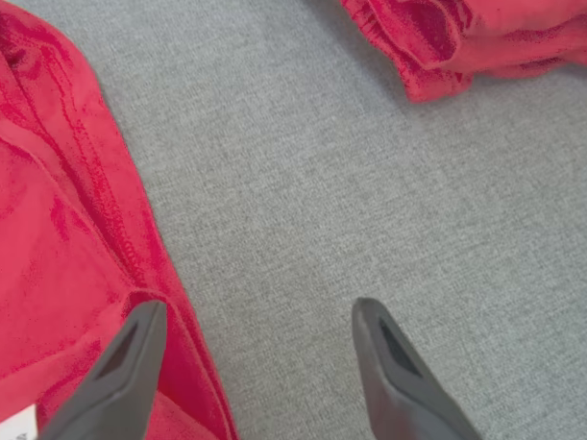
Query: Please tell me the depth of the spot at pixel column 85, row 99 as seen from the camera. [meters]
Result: Depth: 0.200 meters.
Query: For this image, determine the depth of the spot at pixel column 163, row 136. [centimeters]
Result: It's roughly 19.0 centimeters from the lens.
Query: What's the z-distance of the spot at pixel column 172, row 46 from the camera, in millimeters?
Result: It's roughly 216 millimeters from the lens.
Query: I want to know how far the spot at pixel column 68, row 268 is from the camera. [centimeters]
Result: Roughly 16.8 centimeters from the viewpoint.
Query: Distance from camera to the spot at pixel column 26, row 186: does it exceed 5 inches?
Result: Yes
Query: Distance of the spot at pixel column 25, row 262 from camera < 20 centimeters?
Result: Yes
